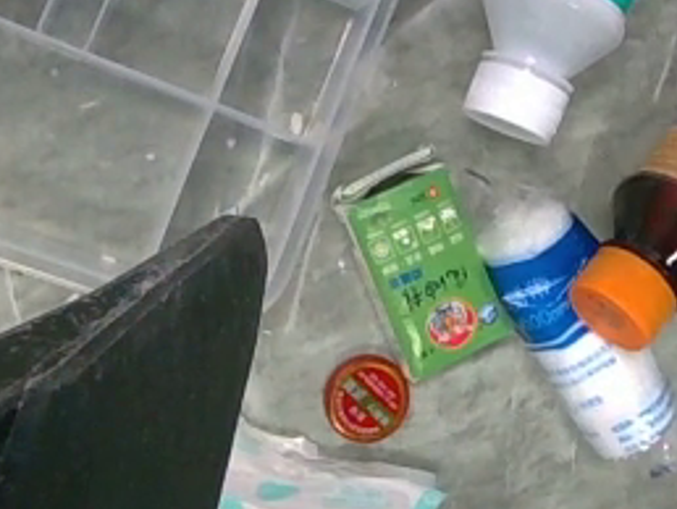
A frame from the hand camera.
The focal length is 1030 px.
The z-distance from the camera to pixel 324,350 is 32.5 cm.
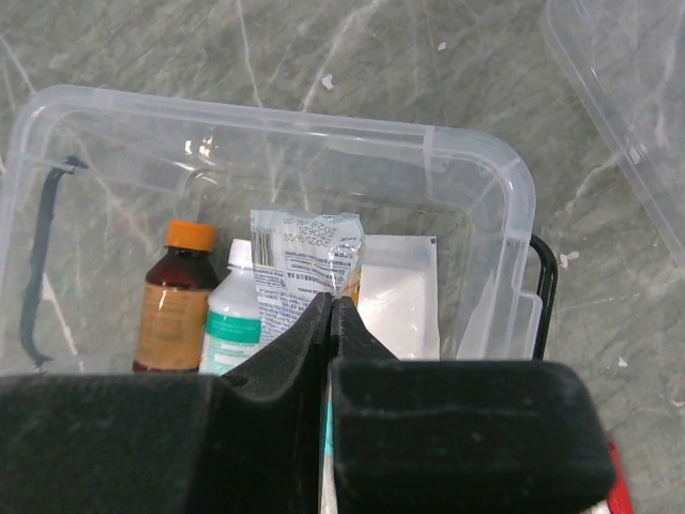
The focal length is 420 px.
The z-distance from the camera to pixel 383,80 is 27.3 cm.
